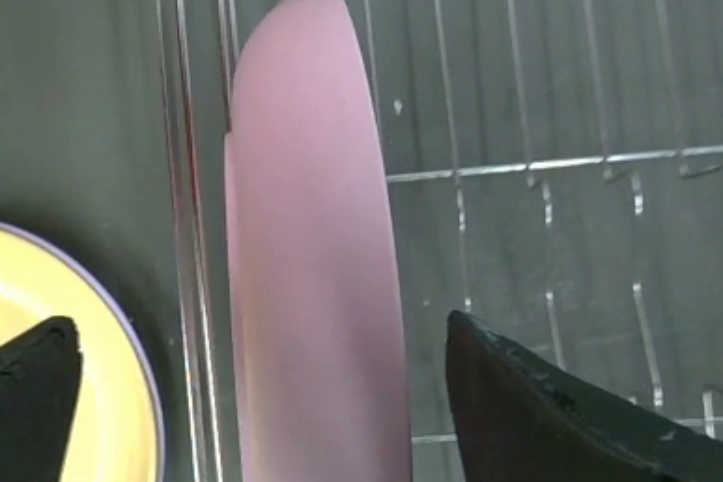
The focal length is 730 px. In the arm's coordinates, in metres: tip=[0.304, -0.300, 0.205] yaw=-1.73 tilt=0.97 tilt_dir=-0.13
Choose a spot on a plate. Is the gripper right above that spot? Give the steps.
Plate: pixel (316, 350)
Spot straight below the gripper: (283, 320)
Error right in the image ≈ 0.011 m
Error up in the image ≈ -0.002 m
Image right, in the arm's axes = (cos(yaw), sin(yaw)) = (cos(-1.73), sin(-1.73)) = (-0.159, -0.987)
Image up, in the arm's axes = (-sin(yaw), cos(yaw)) = (0.987, -0.159)
Move = error right * image right + error up * image up = 0.011 * (-0.159, -0.987) + (-0.002) * (0.987, -0.159) = (-0.004, -0.011) m
Target = tip + move = (0.304, -0.300) + (-0.004, -0.011) = (0.300, -0.311) m
Length of the move = sqrt((-0.004)^2 + (-0.011)^2) = 0.012 m
Lined up (within 0.02 m)? 0.012 < 0.02, so yes
